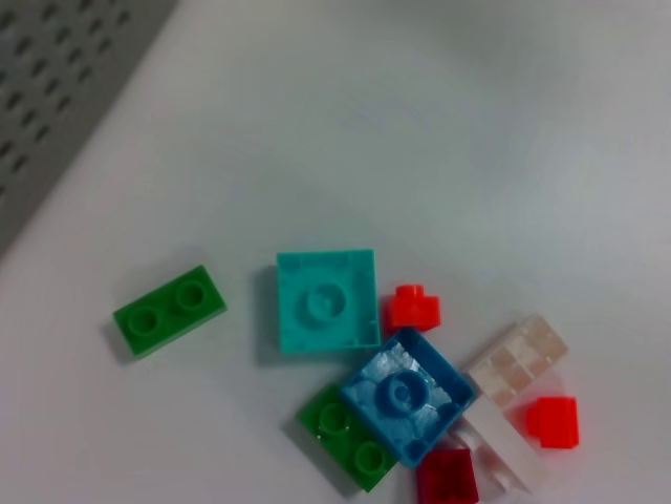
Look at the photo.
Input: How much is the width of the teal block located at (327, 288)? Answer in a sentence.
Output: I'd say 3.1 centimetres.
Input: how long is the thing, the green block located at (150, 322)
Tell me briefly.
Output: 3.1 centimetres end to end.
Input: Determine the physical width of the green block located at (150, 322). Tell me briefly.
Output: Probably around 1.6 centimetres.
